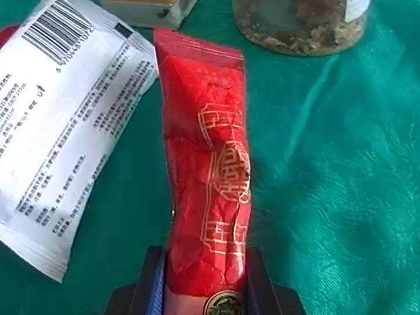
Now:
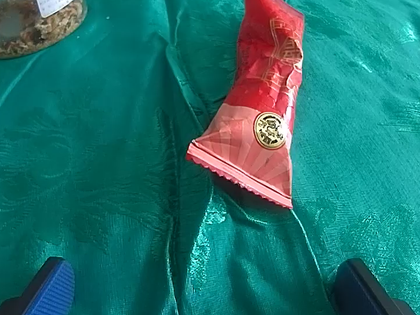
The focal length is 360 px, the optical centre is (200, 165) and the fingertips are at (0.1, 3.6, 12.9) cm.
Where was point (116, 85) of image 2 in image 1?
out of view
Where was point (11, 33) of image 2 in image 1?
[282, 22]
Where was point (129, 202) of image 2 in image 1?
out of view
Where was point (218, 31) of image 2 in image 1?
out of view
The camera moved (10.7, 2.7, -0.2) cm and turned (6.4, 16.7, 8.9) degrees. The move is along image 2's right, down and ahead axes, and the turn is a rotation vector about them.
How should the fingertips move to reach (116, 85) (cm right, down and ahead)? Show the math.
Same point in image 1: out of view, so can't triangulate
Depth: about 17.5 cm
Right of the camera: about -4.2 cm
Down from the camera: about -4.1 cm
From the fingertips = (right, down, depth) - fingertips = (-4.2, -4.1, 17.5) - (0.1, 3.6, 12.9) = (-4.3, -7.7, 4.6) cm
Between the fingers? no
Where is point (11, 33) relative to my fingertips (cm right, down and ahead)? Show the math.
Same point in image 1: (282, 22)
Lens distortion: too large to triangulate
Depth: about 18.9 cm
Right of the camera: about -11.6 cm
Down from the camera: about -8.2 cm
From the fingertips = (right, down, depth) - fingertips = (-11.6, -8.2, 18.9) - (0.1, 3.6, 12.9) = (-11.7, -11.8, 6.0) cm
Between the fingers? no
